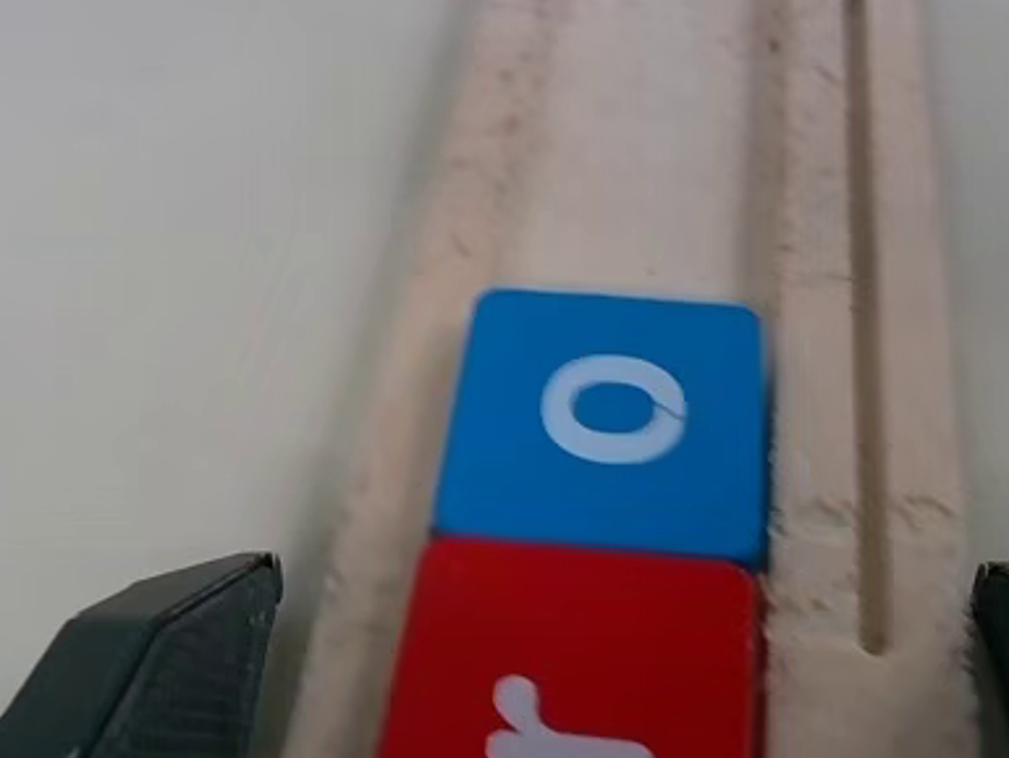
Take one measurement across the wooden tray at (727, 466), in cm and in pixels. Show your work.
Real span ~ 6.1 cm
Edges: (362, 466), (957, 466)
Span in the image = 957 - 362 = 595 px
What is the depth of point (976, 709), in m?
0.093
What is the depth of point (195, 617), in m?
0.078
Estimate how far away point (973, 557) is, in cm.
11.1
